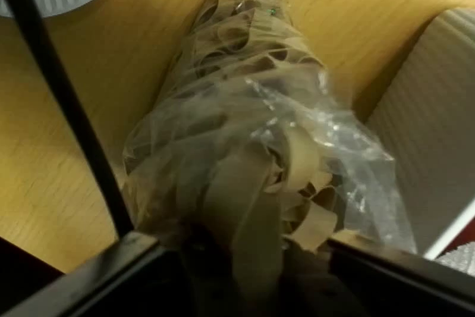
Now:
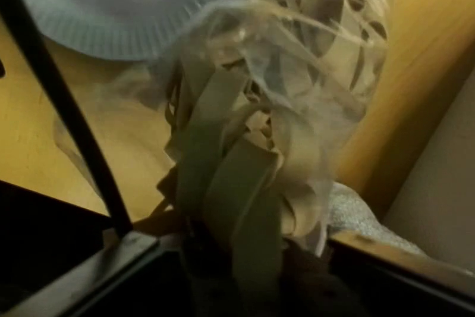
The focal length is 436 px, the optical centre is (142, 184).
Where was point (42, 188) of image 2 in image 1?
out of view
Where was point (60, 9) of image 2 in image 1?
out of view
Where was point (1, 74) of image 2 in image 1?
out of view
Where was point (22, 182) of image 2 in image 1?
out of view
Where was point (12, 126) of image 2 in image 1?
out of view
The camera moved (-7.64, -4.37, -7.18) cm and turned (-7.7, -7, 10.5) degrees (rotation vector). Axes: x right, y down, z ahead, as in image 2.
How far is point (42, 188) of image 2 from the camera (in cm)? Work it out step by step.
Same point in image 1: out of view, so can't triangulate
Depth: about 59.0 cm
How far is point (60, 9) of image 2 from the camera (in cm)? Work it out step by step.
Same point in image 1: out of view, so can't triangulate
Depth: about 39.4 cm
